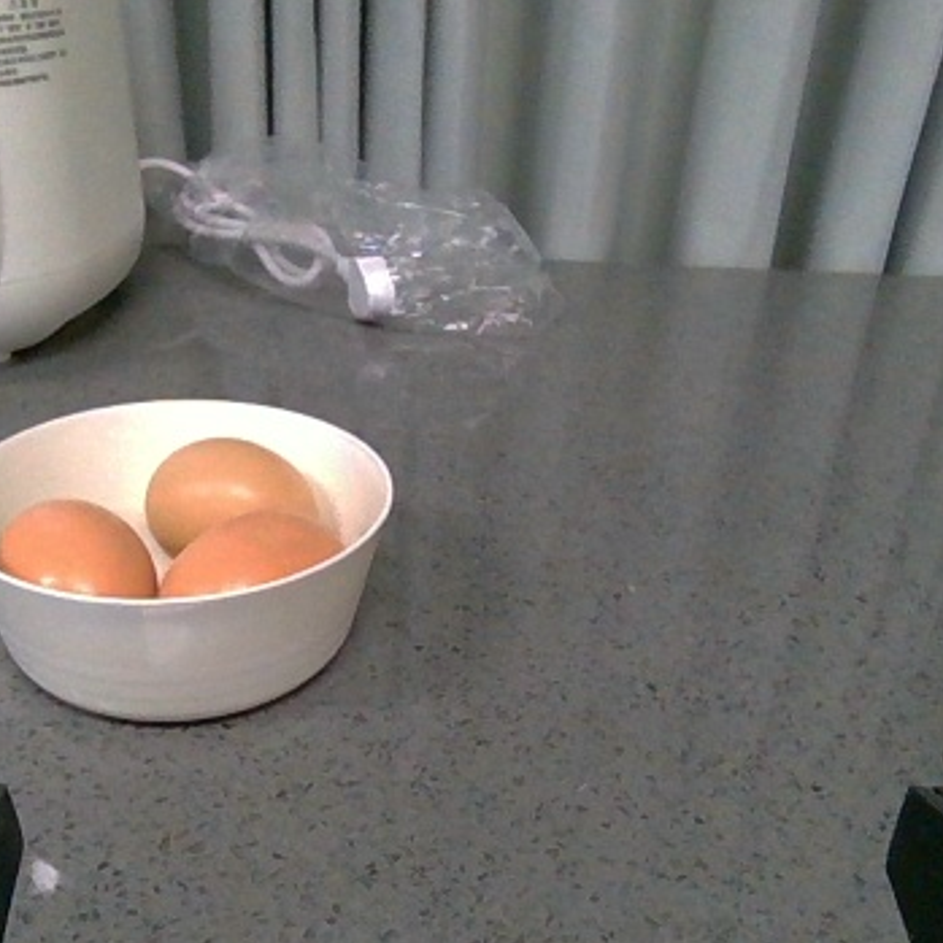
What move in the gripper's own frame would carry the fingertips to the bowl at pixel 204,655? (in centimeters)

Left by 4.3cm, down by 7.6cm, forward by 13.6cm.

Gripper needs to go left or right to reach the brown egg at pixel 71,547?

Left.

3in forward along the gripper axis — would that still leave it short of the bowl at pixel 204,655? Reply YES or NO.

YES.

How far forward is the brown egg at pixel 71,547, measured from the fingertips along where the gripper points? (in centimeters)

16.3cm.

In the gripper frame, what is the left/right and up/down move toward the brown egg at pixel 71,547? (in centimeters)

Left by 7.9cm, down by 6.1cm.

